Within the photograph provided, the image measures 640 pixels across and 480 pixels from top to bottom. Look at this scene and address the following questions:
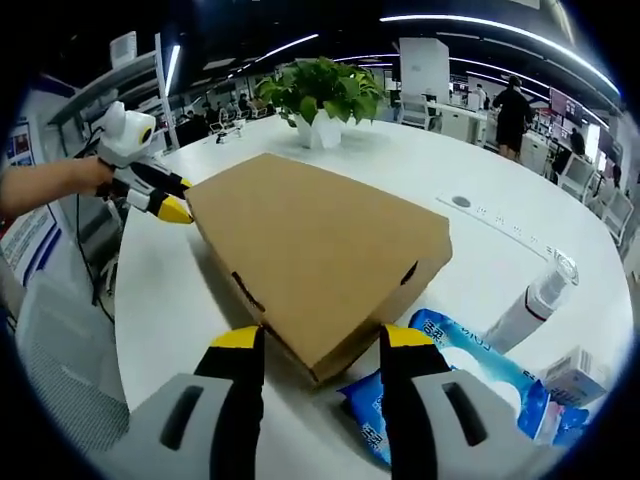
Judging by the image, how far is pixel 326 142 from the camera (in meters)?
0.607

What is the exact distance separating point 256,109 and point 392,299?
240.96 inches

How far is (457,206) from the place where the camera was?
0.323 metres

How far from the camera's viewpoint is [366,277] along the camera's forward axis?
0.371 feet

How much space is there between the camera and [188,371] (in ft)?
0.489

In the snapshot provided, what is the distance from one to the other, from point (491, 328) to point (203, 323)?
1.037 feet

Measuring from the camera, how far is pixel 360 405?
9.5 centimetres

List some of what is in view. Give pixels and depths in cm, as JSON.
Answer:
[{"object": "leafy green potted plant", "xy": [318, 95], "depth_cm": 47.2}]

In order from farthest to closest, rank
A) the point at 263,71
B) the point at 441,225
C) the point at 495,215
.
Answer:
the point at 263,71, the point at 495,215, the point at 441,225

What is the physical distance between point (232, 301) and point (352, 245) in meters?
0.164

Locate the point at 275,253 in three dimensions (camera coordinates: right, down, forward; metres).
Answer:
(-0.030, 0.011, 0.135)

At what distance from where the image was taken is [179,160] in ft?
2.836

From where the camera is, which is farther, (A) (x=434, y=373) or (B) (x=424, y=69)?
(B) (x=424, y=69)

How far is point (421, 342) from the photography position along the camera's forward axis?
82 millimetres

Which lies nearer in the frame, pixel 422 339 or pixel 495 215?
pixel 422 339

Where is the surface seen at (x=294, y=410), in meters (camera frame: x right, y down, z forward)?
(-0.022, 0.143, 0.127)

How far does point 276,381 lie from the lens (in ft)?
0.487

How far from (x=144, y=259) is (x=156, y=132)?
2065mm
